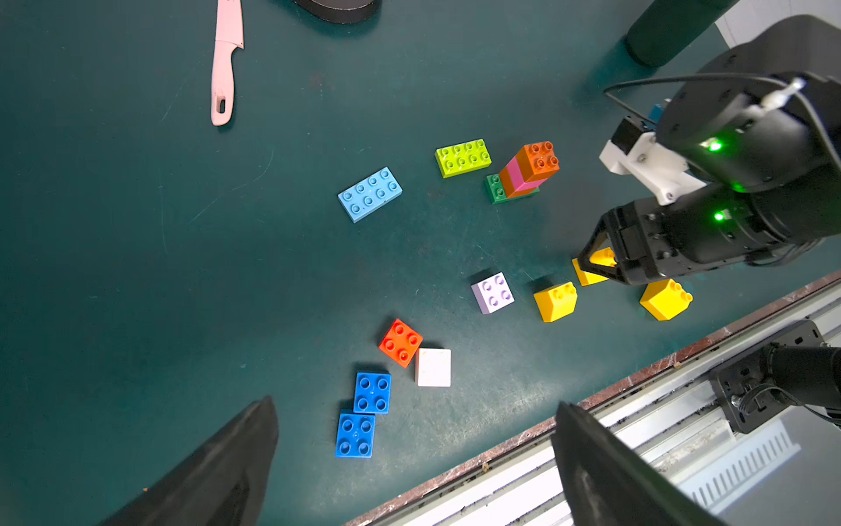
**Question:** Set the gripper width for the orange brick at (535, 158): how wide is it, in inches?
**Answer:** 1.5 in

